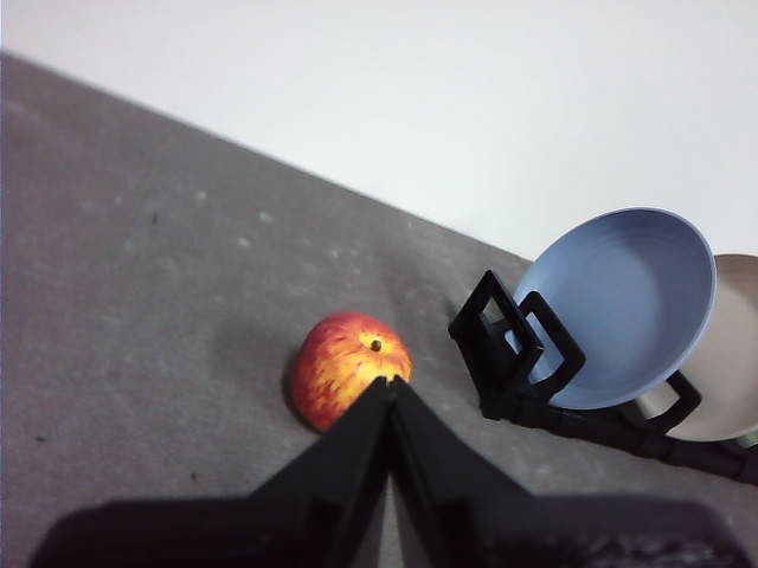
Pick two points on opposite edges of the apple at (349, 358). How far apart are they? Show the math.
True size ≈ 7.9 cm
Endpoints: (289, 395), (394, 332)
Size in pixels = √((394 - 289)² + (395 - 332)²) = 122 px
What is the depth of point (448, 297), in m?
0.614
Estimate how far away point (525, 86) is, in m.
0.732
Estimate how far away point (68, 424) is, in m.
0.269
